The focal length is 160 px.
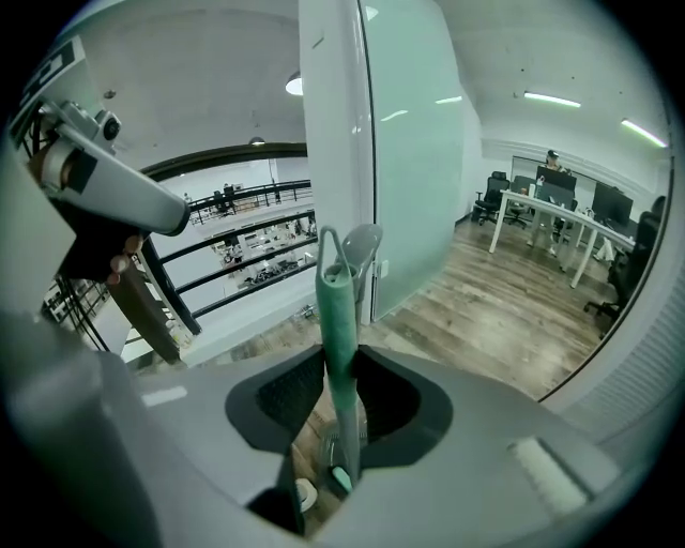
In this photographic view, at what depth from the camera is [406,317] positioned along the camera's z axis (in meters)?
0.944

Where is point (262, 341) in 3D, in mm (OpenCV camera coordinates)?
(-459, 418, 826)

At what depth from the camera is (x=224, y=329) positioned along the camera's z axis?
78.2 centimetres

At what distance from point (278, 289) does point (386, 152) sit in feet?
3.220

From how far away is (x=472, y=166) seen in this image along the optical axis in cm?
264.2

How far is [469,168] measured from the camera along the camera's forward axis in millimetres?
2560

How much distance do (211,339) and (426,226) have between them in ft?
4.552

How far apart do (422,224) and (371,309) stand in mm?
551

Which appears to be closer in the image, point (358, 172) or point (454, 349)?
point (358, 172)

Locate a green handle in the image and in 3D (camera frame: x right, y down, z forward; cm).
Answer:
(339,343), at (-0.2, 4.6, 9.6)

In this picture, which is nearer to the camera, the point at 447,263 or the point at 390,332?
the point at 390,332

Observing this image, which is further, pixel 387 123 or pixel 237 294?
pixel 237 294

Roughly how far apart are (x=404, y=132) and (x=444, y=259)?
1092 millimetres

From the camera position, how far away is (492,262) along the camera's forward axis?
144.3 centimetres

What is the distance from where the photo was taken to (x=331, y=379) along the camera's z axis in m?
0.104

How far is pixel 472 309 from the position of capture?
92.7cm

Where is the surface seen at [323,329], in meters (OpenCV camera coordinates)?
(-0.012, 0.037, 0.097)

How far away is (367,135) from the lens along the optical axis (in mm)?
455
